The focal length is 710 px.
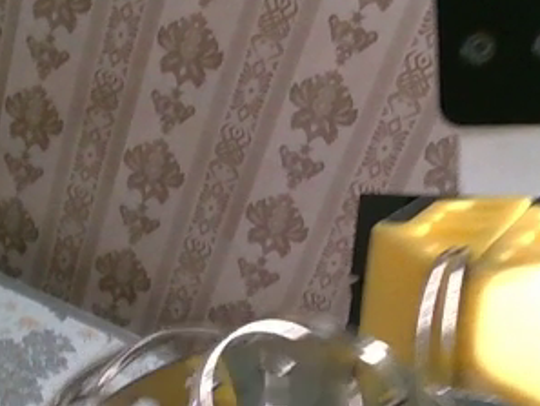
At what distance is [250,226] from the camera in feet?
2.453

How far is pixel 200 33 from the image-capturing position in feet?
2.267

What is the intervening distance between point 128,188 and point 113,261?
0.306ft

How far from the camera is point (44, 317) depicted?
2.420ft

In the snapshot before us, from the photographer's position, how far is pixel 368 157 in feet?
2.262

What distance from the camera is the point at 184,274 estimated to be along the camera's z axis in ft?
2.588

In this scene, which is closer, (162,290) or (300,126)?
(300,126)

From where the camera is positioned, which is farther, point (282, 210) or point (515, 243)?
point (282, 210)

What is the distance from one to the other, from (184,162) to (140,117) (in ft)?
0.209

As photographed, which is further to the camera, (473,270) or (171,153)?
(171,153)

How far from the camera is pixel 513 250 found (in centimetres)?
11.4

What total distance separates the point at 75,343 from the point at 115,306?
4.47 inches

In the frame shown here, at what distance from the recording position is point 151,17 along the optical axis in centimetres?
69.8

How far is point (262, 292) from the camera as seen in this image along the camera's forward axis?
0.771 m

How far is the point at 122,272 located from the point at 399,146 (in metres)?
0.345

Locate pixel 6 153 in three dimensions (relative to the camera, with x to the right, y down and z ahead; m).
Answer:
(-0.289, -0.053, 0.796)

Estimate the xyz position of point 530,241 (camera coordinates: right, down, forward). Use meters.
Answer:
(0.046, 0.007, 0.124)
